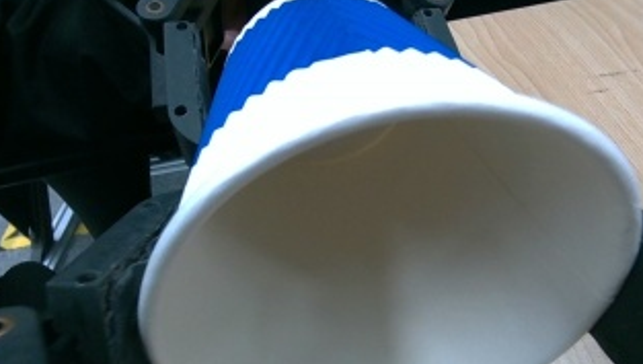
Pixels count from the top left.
What distance is the spot at pixel x=50, y=142 from the camera at? Give it in cm.
=> 35.9 centimetres.
Is the camera closer to the spot at pixel x=7, y=196 than to the spot at pixel x=467, y=323? (Y/N)
=> N.
Estimate depth: the spot at pixel x=479, y=29. Give it in cm.
=> 44.3 centimetres.
How far is the spot at pixel x=559, y=46 from me, looking through this camera? Give it in cm.
=> 39.3 centimetres.
Between the spot at pixel x=87, y=105 and the spot at pixel x=452, y=282, which is at greater depth?
=> The spot at pixel x=87, y=105.
